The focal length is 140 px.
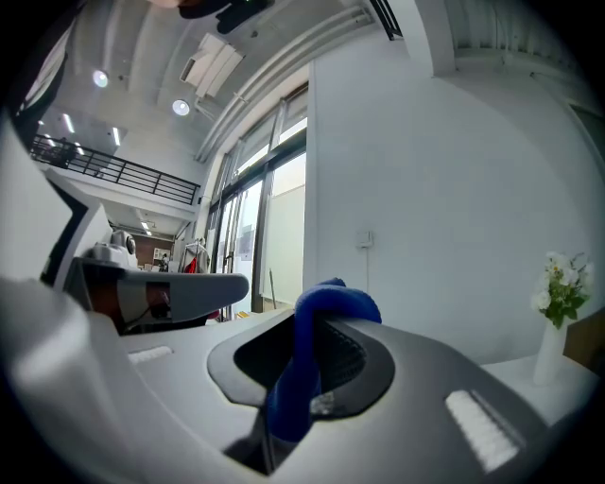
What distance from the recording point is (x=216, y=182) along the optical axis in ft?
11.098

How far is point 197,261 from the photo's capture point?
226.3cm

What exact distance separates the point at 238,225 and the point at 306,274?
5.560 ft

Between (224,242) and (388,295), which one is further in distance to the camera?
(224,242)

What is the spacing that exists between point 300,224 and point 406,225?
3.052 ft

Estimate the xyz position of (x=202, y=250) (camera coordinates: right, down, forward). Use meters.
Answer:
(-1.979, 0.207, 2.439)

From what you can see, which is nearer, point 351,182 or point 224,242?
point 351,182

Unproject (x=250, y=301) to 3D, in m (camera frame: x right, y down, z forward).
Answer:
(-0.682, 0.770, 1.644)

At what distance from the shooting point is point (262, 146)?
2350 mm

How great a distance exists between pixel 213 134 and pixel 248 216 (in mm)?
3169

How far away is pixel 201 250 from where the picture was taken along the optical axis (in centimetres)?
242.0

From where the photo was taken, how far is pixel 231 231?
216.4cm

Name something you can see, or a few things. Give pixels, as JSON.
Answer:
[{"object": "cloth", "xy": [304, 374]}]

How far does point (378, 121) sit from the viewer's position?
674 mm

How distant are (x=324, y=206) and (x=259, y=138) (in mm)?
2740

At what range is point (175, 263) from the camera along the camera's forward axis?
2.833 meters

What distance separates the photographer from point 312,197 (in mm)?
888
